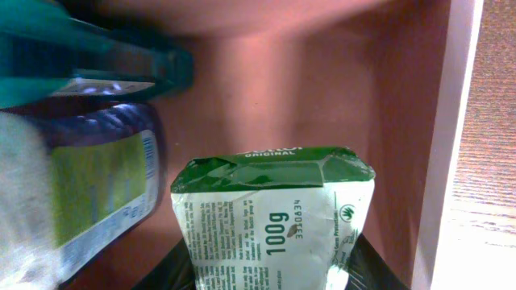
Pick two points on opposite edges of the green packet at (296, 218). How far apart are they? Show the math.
Physical size ≈ 4.7 cm
Opposite edges: (177, 218), (364, 218)
Apparent size = 364 - 177 = 187 px
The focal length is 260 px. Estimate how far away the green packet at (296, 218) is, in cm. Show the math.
Distance = focal length * physical size / apparent size = 260 * 4.7 / 187 = 6.5 cm
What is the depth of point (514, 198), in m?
0.16
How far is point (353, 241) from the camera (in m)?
0.07
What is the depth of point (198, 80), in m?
0.18
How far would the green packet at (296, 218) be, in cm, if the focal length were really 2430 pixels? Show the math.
Distance = focal length * physical size / apparent size = 2430 * 4.7 / 187 = 61.1 cm
